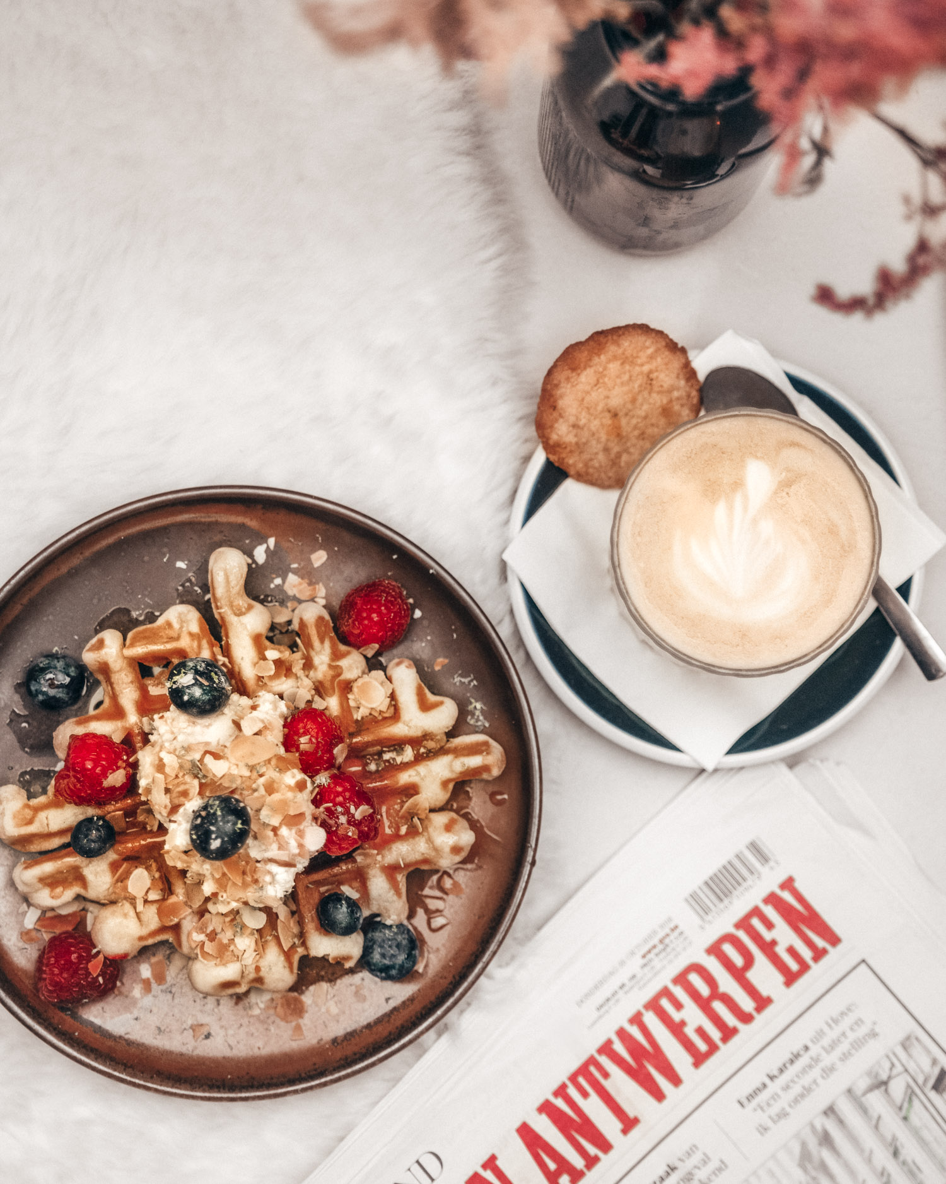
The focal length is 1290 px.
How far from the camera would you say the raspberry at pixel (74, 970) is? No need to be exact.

464 mm

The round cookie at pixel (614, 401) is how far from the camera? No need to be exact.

481 mm

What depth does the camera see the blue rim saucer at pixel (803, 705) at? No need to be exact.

483 mm

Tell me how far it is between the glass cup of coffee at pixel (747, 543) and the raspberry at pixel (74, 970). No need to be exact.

282 mm

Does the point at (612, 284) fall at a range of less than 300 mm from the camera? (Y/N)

N

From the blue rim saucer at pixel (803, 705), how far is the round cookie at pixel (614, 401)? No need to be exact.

133 mm

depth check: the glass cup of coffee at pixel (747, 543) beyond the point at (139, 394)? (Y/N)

N

